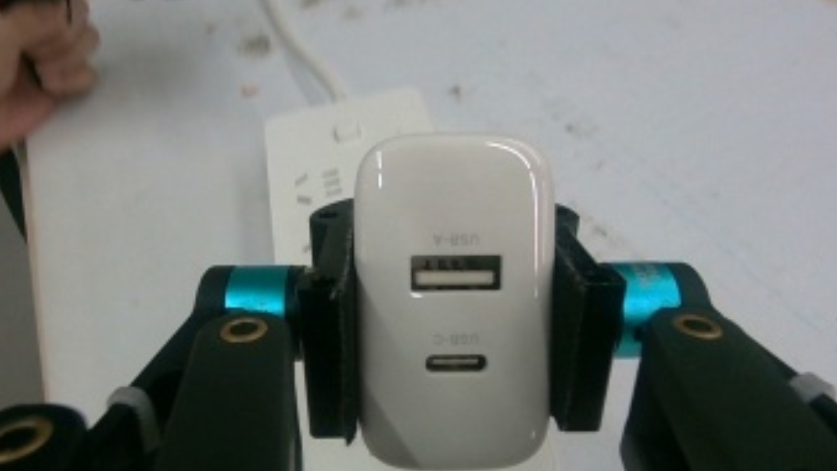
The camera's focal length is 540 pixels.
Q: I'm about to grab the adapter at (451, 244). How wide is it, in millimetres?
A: Roughly 32 mm.
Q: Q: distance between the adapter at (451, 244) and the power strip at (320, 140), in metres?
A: Roughly 0.200 m.
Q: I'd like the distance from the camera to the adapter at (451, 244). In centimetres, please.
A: The depth is 9.1 cm.
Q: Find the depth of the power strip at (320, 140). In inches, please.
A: The camera is 10.8 in from the power strip at (320, 140).
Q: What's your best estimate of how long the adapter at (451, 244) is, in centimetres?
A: I'd say 5.9 cm.
